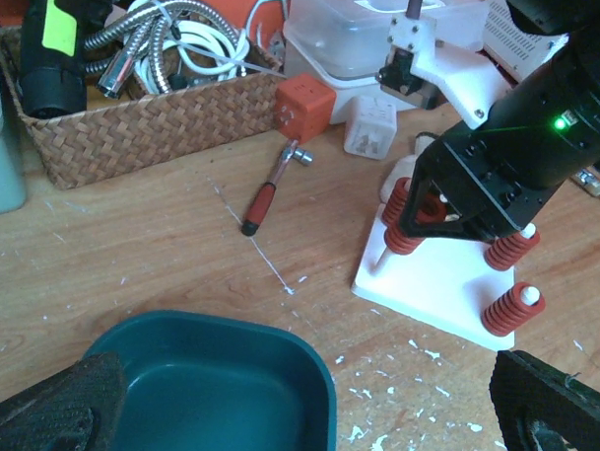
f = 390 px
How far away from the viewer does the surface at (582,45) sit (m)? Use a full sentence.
In this image, the depth of the surface at (582,45) is roughly 0.166 metres.
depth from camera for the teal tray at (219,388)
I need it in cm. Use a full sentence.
Relative to the camera, the teal tray at (219,388) sits at a depth of 29.7 centimetres.
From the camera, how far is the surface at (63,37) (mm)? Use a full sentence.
The range from the camera to the surface at (63,37) is 354 millimetres.
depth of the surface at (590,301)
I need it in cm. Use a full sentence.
The distance between the lens and the surface at (590,301) is 41.9 centimetres.
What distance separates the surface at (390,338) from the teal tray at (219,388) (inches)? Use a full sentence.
A string stretched from the surface at (390,338) to the teal tray at (219,388) would measure 6.2 inches.
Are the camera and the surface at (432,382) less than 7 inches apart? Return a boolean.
False
